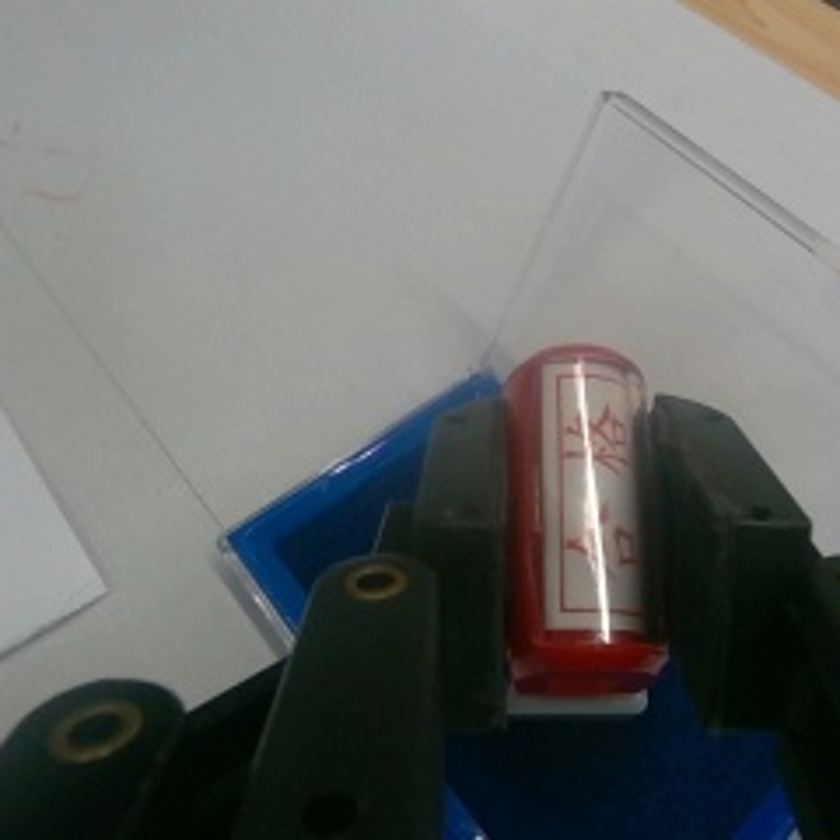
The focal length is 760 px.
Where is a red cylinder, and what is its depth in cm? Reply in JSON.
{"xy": [586, 656], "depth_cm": 8.4}
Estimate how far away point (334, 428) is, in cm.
22.2
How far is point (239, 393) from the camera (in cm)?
22.6
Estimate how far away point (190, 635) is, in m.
0.188
